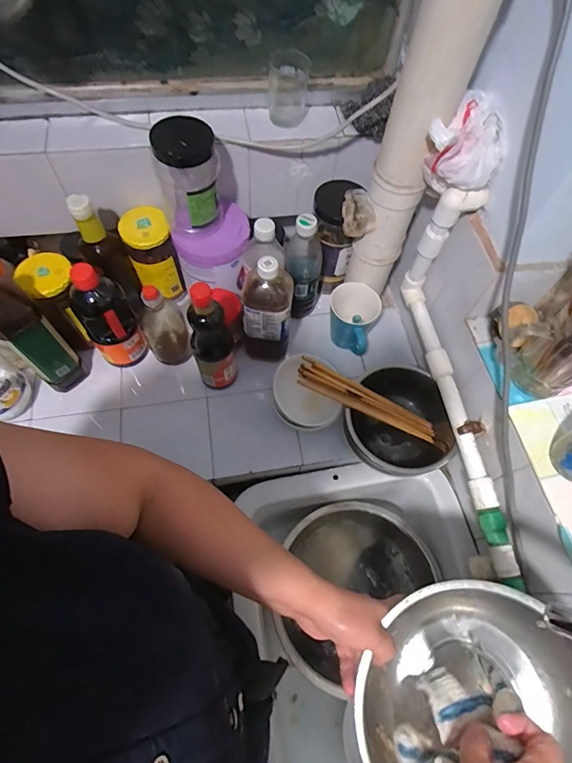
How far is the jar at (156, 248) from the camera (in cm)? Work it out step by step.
Opposite edges: (135, 207), (175, 301)
Physical span ≈ 18.2 cm
Span in the image = sqrt((175 - 135)^2 + (301 - 207)^2) = 102 px
Focal length ≈ 410 px
Distance from the camera = focal length * physical span / span in the image = 410 * 18.2 / 102 = 73.2 cm
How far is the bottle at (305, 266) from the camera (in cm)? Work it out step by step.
Opposite edges: (303, 213), (303, 318)
Physical span ≈ 18.6 cm
Span in the image = 318 - 213 = 105 px
Distance from the camera = focal length * physical span / span in the image = 410 * 18.6 / 105 = 72.6 cm
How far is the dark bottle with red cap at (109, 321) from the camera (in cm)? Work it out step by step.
Opposite edges: (74, 263), (136, 364)
Physical span ≈ 19.2 cm
Span in the image = sqrt((136 - 74)^2 + (364 - 263)^2) = 119 px
Distance from the camera = focal length * physical span / span in the image = 410 * 19.2 / 119 = 66.2 cm
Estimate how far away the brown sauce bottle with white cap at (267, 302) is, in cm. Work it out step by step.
Opposite edges: (270, 256), (260, 360)
Physical span ≈ 17.6 cm
Span in the image = sqrt((270 - 260)^2 + (360 - 256)^2) = 104 px
Distance from the camera = focal length * physical span / span in the image = 410 * 17.6 / 104 = 69.4 cm
